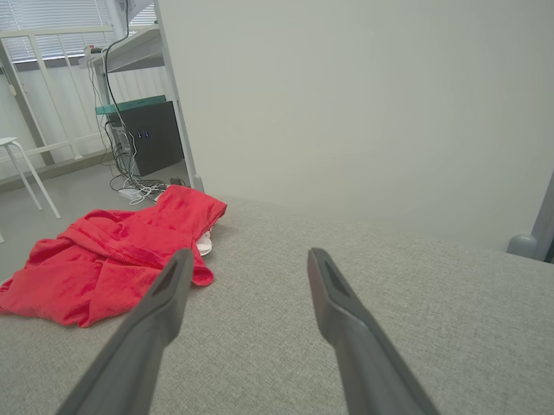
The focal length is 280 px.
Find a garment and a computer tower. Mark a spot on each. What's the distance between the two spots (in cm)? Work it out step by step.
Garment: pixel (84, 280), depth: about 26.8 cm
Computer tower: pixel (150, 143), depth: about 186.5 cm
Difference in the image plane: about 78.2 cm
Depth difference = 186.5 - 26.8 = 159.7 cm
Distance = sqrt(difference in the image plane^2 + depth difference^2) = sqrt(78.2^2 + 159.7^2) = 177.8 cm
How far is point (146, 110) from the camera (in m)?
1.805
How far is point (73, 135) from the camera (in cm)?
229.3
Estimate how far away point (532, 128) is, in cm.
42.5
